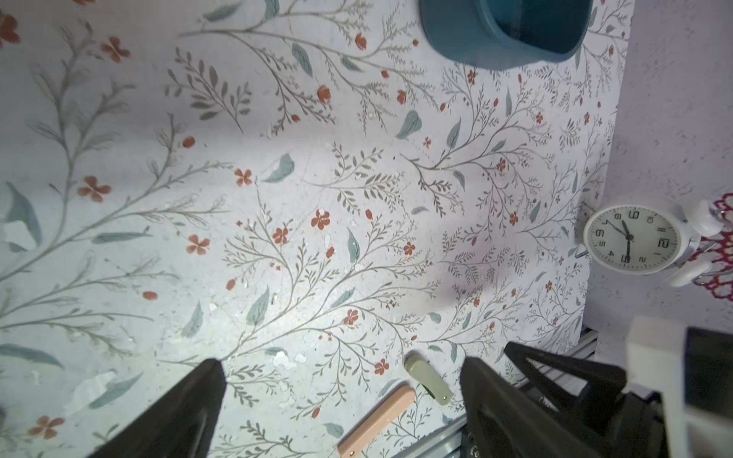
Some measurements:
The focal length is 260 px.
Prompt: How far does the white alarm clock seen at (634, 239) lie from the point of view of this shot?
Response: 15.8 inches

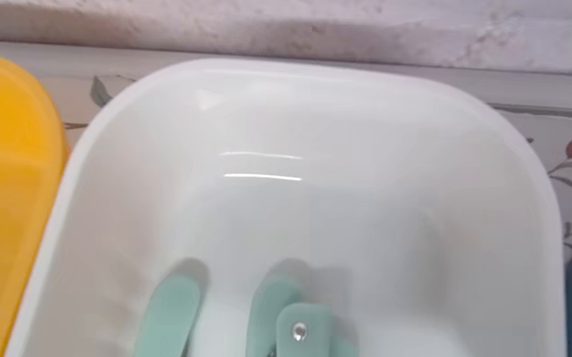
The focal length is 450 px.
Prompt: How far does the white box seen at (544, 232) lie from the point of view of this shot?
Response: 5.5 inches

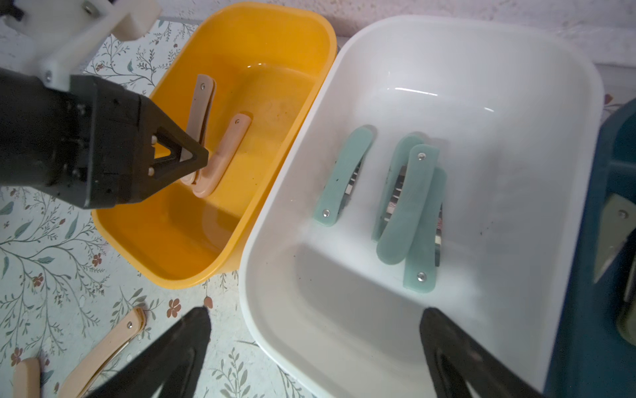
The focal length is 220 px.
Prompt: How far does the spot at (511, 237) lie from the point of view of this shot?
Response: 5.9 inches

